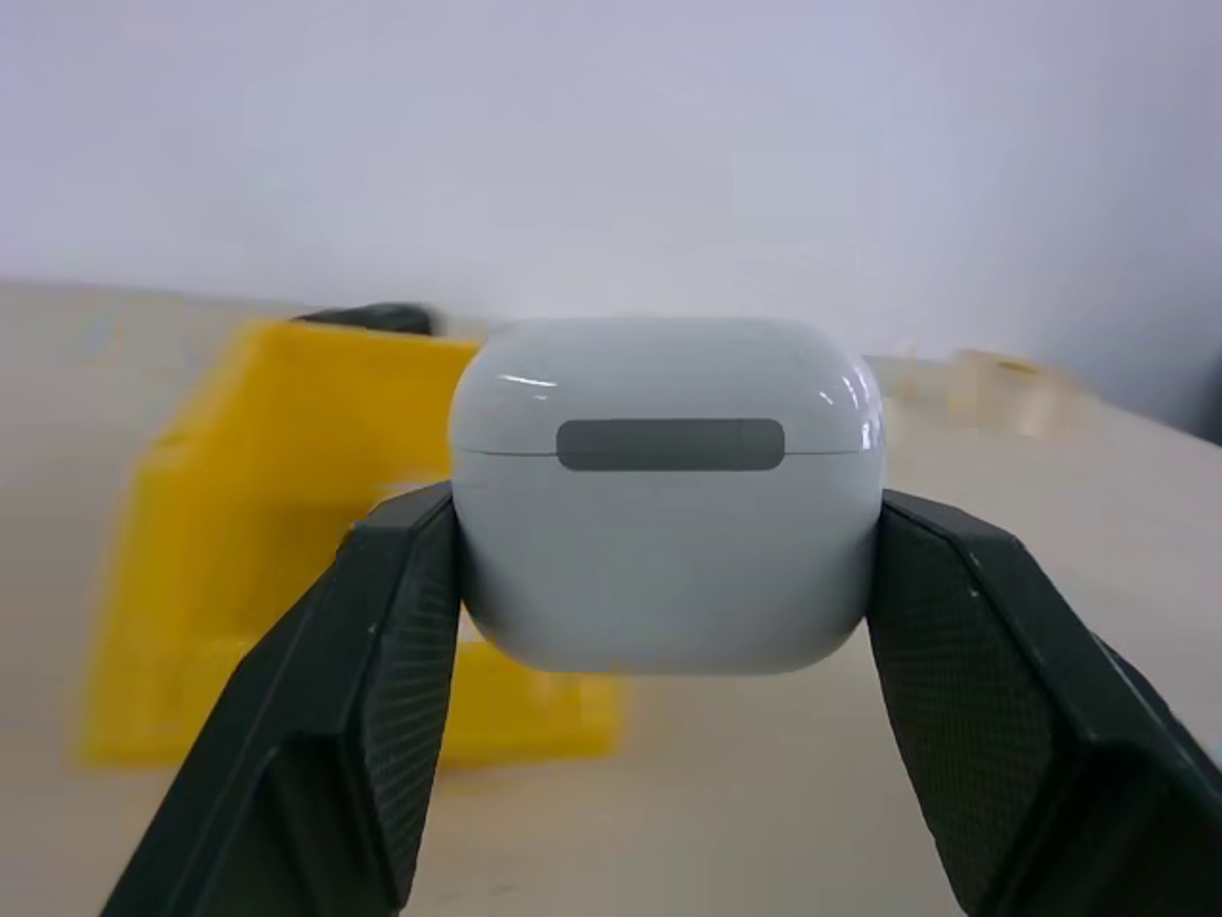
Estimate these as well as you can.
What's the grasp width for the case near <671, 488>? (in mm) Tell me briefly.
In reality, the case near <671, 488> is 50 mm wide.
